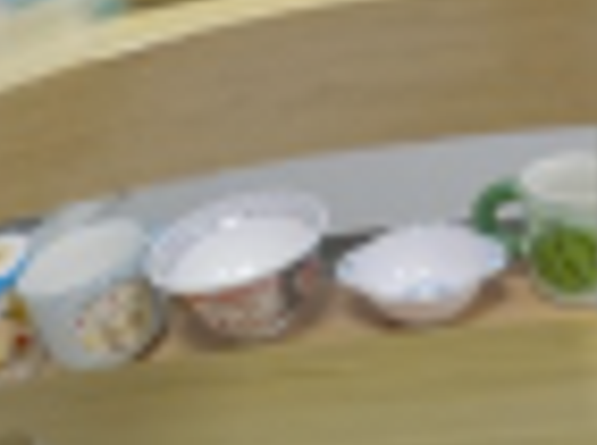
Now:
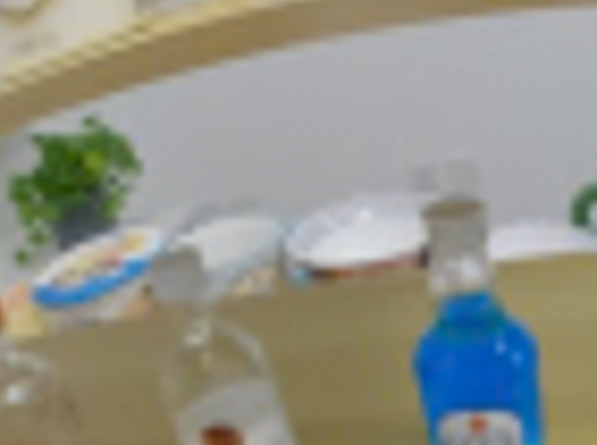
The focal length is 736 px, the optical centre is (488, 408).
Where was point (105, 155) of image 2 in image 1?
hidden
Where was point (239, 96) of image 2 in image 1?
hidden
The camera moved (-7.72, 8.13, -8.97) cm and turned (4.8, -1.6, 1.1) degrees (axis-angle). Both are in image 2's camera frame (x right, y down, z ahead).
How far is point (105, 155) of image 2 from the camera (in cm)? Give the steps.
In image 1: hidden, so can't triangulate
Estimated depth ≈ 128.3 cm
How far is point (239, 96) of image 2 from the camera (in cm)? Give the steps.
In image 1: hidden, so can't triangulate
Estimated depth ≈ 183.8 cm
